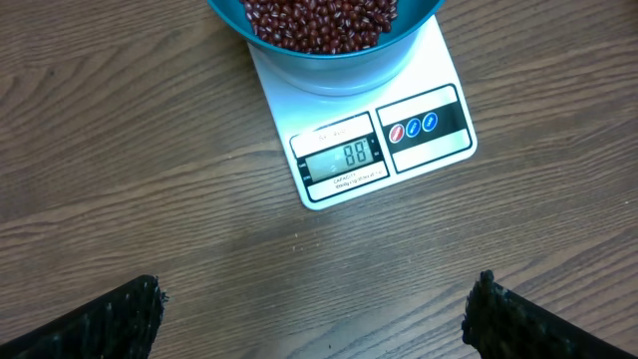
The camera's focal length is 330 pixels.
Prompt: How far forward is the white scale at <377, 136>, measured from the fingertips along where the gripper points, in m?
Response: 0.179 meters.

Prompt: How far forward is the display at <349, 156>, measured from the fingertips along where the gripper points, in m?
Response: 0.173 meters.

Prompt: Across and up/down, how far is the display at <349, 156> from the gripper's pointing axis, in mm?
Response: 24 millimeters right / 25 millimeters down.

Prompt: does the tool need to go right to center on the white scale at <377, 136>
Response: Yes.

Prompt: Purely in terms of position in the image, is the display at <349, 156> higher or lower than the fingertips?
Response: Higher.

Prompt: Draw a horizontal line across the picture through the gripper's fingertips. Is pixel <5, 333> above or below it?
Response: Below.

